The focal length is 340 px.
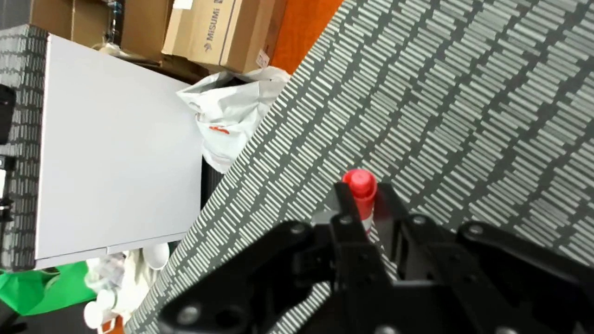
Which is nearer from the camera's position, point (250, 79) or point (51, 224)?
point (51, 224)

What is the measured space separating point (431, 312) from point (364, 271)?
0.75 inches

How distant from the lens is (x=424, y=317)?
0.08 meters

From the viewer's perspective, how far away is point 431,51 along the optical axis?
32.4cm

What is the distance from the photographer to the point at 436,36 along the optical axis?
0.32m

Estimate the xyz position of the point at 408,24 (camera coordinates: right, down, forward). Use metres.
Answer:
(0.107, -0.141, 0.334)

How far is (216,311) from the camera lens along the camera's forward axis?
0.08 meters

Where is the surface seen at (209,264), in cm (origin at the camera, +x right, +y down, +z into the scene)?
(-11.1, 11.8, 41.8)

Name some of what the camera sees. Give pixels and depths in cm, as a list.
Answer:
- marker [360, 182]: 16.4 cm
- white plastic bag [232, 111]: 84.7 cm

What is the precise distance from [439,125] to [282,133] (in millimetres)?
165

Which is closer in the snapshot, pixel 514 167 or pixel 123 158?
pixel 514 167

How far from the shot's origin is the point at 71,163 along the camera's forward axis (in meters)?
0.71

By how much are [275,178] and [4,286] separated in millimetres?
1292

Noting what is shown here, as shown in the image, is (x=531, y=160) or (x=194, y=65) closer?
(x=531, y=160)

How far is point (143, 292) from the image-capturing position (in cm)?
106.4

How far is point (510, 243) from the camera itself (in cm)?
11.2

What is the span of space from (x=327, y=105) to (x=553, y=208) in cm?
22.1

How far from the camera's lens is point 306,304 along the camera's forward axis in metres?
0.36
